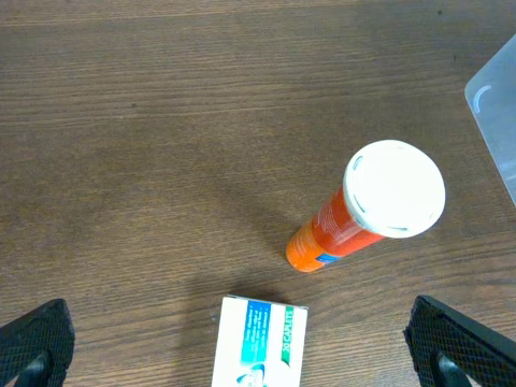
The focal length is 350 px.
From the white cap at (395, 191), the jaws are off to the left as seen in the photo.
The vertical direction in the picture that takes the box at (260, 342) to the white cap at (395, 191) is up.
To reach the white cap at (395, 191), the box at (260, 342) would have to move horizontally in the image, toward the right.
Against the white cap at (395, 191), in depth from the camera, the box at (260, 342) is farther.
